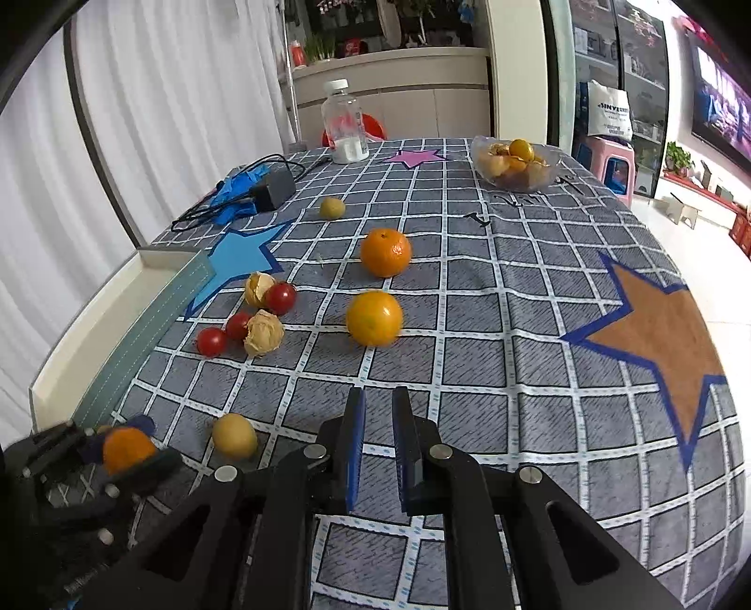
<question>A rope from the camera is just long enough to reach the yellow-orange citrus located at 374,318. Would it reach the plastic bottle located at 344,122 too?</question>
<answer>no</answer>
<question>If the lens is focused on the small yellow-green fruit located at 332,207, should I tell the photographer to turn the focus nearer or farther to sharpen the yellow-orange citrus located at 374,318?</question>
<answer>nearer</answer>
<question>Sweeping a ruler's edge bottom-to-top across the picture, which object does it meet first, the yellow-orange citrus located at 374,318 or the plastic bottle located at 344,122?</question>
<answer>the yellow-orange citrus</answer>
